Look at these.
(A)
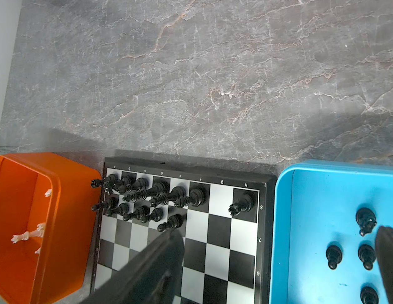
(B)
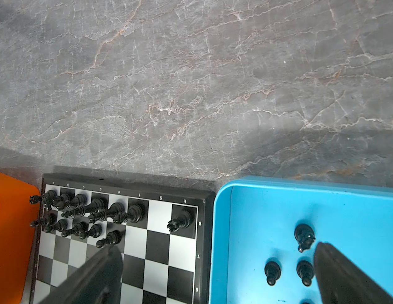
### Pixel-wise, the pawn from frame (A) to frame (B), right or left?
left

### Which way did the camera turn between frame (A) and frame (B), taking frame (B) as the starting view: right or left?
left

